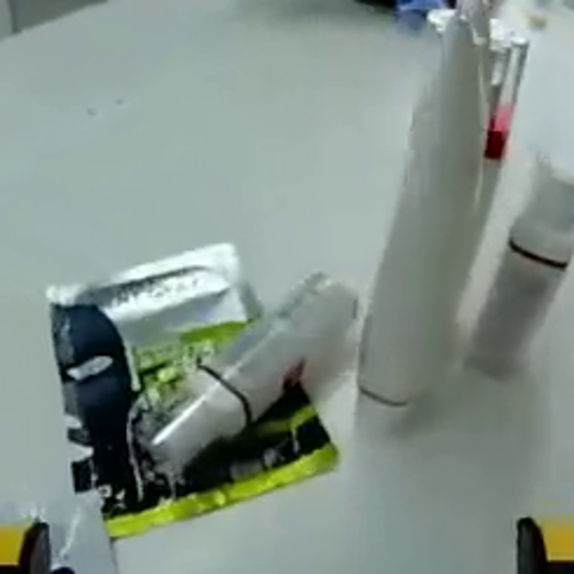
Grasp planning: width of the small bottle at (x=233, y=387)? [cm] 3.2 centimeters
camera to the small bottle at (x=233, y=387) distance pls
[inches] 8.1 inches
